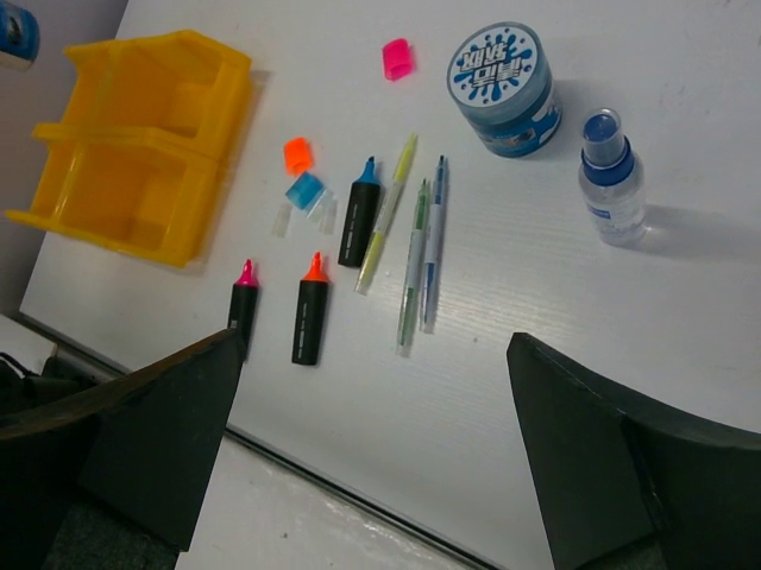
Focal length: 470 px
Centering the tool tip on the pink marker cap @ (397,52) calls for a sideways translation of 1.0 centimeters to the right.
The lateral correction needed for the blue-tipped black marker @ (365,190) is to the left.
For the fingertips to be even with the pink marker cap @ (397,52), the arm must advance 34.8 centimeters.
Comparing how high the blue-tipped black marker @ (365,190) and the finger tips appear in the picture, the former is higher.
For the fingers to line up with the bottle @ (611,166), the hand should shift 10.8 centimeters to the right.
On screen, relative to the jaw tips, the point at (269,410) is lower.
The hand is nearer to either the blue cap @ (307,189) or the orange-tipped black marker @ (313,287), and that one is the orange-tipped black marker.
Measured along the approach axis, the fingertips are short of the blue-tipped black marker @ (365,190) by 23.5 centimeters.
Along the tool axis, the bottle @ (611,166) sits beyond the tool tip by 9.9 centimeters.
